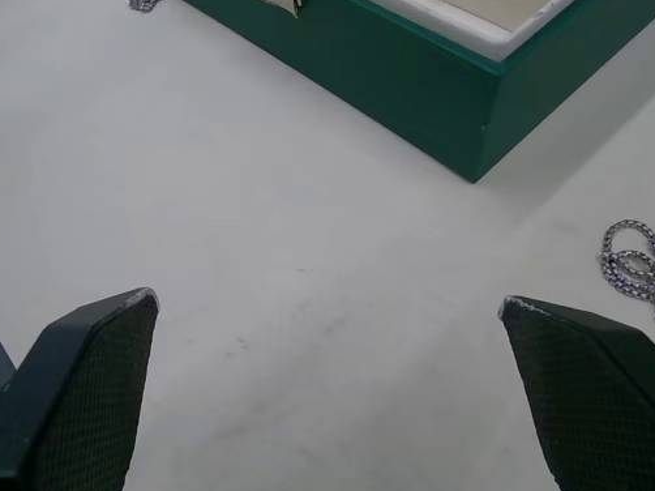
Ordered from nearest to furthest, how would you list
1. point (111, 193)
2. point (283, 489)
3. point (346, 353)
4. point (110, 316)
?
point (110, 316) < point (283, 489) < point (346, 353) < point (111, 193)

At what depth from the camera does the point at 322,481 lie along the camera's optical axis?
0.516ft

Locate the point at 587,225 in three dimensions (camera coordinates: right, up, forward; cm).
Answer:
(9.9, 0.8, 20.2)

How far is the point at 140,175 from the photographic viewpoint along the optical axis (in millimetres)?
232

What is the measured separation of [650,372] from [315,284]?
134mm

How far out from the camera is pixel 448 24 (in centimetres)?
17.4

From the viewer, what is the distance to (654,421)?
0.07 metres

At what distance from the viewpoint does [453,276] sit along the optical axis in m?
0.19

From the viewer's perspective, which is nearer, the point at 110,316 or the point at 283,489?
the point at 110,316

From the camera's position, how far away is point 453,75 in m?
0.18

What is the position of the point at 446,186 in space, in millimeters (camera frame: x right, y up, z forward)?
(49, 24, 216)

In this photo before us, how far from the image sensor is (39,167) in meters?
0.24

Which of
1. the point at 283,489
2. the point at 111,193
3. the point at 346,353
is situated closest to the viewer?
the point at 283,489

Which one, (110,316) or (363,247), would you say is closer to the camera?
(110,316)

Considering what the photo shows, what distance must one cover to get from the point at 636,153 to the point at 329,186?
0.13 metres

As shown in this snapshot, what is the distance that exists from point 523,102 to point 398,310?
0.09m

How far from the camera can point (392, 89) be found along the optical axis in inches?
8.44

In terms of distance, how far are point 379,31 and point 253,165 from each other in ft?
0.25

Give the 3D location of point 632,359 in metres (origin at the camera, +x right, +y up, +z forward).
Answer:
(0.043, -0.016, 0.073)

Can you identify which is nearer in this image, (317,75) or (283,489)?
(283,489)

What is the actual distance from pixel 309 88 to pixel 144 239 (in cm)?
11.1

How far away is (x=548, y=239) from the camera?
0.20m
